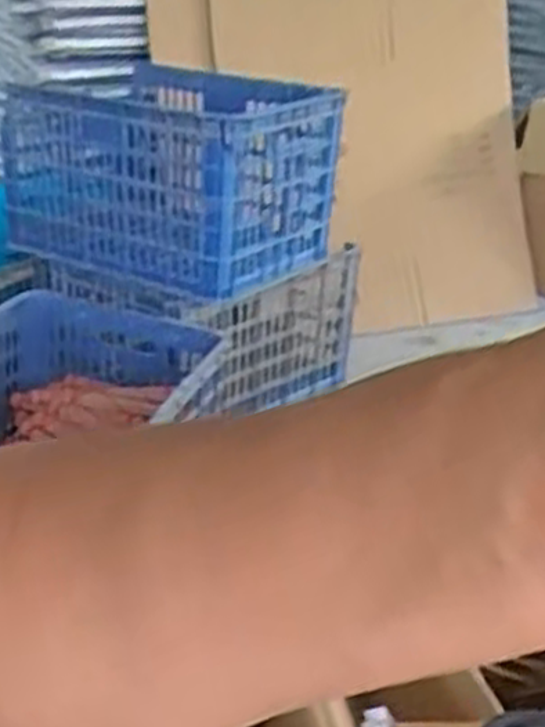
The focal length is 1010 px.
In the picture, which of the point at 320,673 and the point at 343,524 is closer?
the point at 343,524

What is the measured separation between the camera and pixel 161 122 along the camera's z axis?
1.45m

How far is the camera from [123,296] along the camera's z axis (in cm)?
154.5

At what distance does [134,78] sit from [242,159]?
551 millimetres

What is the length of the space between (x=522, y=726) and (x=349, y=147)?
5.987 feet

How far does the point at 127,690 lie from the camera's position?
0.24 m

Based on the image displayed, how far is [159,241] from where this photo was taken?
1.46m

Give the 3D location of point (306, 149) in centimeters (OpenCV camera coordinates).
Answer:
(4.6, -30.6, 154.0)

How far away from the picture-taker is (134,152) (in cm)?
144.9

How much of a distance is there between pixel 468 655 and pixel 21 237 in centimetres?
155.6

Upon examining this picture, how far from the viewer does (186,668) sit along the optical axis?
0.23 meters

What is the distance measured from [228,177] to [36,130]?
16.55 inches

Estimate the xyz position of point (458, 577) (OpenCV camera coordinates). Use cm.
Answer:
(3.5, 4.0, 18.8)

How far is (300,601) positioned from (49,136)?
1.59 m

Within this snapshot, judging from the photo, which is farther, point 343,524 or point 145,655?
point 145,655

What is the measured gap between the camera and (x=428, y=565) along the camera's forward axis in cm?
19.0

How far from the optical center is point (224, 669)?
8.85 inches

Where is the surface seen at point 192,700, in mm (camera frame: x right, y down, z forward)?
(-19, 81, 233)

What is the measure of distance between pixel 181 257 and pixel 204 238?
5.3 cm

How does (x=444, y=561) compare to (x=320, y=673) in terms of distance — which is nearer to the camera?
(x=444, y=561)

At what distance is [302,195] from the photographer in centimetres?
157.6
